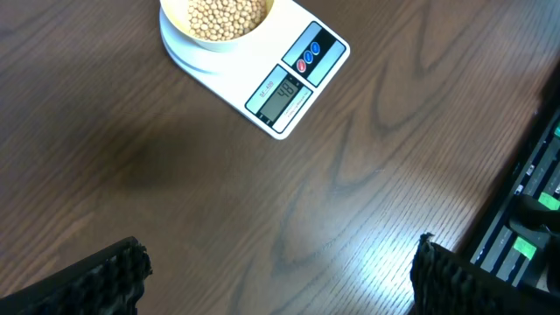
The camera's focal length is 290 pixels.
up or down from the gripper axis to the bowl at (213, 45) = up
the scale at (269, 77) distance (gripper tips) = 28 cm
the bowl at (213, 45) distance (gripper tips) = 25 cm
